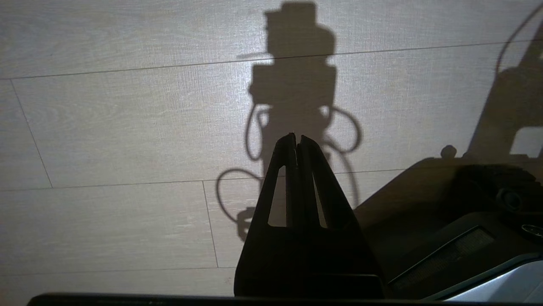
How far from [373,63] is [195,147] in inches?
12.43

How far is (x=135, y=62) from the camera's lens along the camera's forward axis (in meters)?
0.43

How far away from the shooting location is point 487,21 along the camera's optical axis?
0.40 meters

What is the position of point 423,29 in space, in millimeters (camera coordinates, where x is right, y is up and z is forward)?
(222, 183, 402)

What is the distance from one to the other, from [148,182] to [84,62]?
0.22 metres

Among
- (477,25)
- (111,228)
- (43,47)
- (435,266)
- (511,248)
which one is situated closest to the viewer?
(511,248)

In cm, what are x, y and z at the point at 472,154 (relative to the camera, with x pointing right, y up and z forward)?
(34.2, -0.1, 46.6)

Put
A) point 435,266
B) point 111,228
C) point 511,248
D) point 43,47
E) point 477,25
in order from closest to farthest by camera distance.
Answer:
1. point 511,248
2. point 435,266
3. point 477,25
4. point 43,47
5. point 111,228

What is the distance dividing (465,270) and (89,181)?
58.0cm

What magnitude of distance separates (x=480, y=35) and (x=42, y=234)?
85.2 cm

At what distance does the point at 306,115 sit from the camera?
0.45 metres

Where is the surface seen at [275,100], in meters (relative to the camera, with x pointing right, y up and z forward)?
(0.007, 0.086, 0.443)

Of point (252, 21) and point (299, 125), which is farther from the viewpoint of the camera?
point (299, 125)

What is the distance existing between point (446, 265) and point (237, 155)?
328 millimetres

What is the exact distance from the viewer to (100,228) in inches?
21.26

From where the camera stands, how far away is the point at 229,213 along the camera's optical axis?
51.7cm

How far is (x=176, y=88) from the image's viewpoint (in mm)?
440

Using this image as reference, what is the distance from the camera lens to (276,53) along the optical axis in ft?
1.37

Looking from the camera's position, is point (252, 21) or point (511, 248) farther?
point (252, 21)

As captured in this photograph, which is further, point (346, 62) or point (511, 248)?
point (346, 62)

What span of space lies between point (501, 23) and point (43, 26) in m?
0.68

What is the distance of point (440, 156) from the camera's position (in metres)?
0.47

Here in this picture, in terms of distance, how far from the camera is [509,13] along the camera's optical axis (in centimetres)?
39.2
